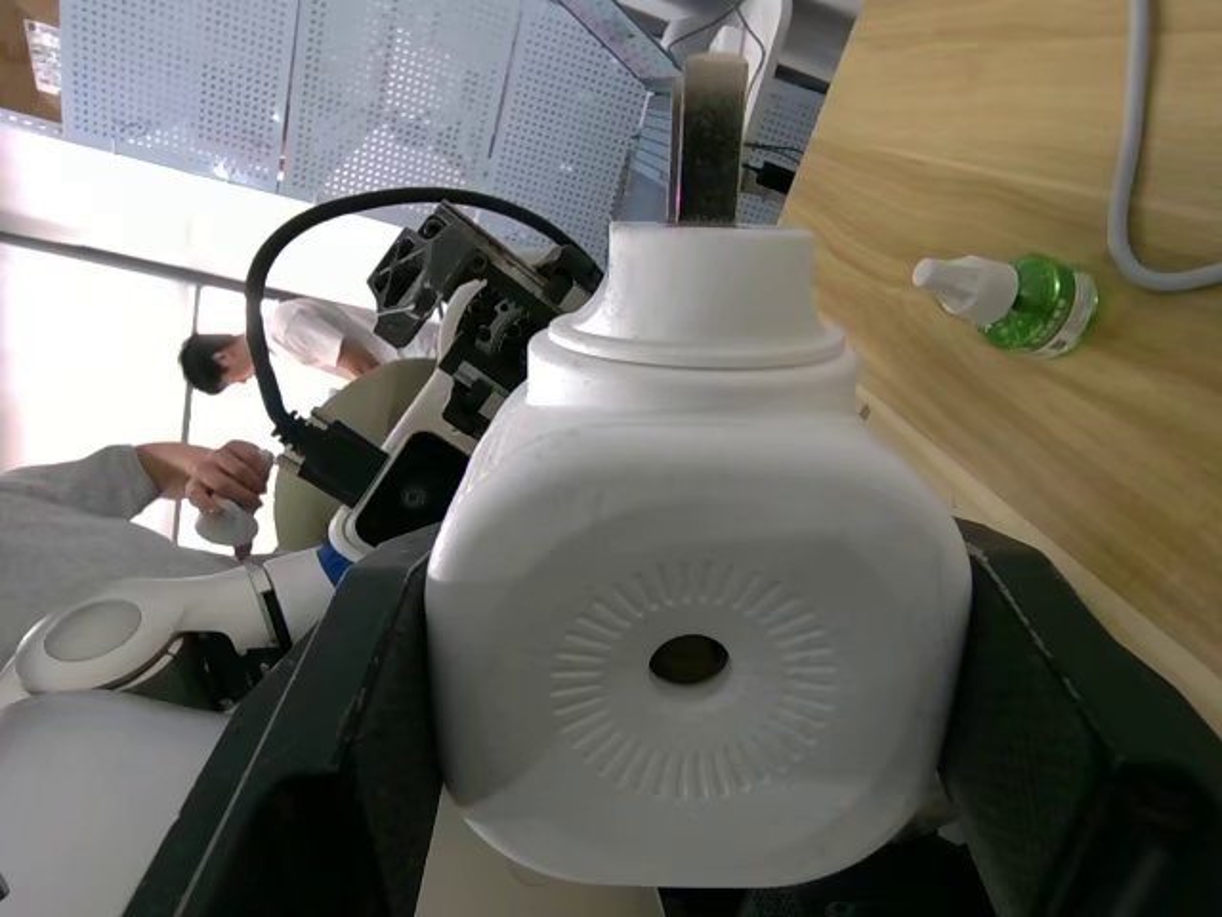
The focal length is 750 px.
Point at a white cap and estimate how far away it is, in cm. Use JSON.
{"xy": [974, 287], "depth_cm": 32.9}
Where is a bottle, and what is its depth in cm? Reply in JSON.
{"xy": [1033, 306], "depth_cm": 33.2}
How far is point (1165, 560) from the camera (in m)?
0.290
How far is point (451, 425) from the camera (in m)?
0.219
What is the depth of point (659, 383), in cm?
7.2
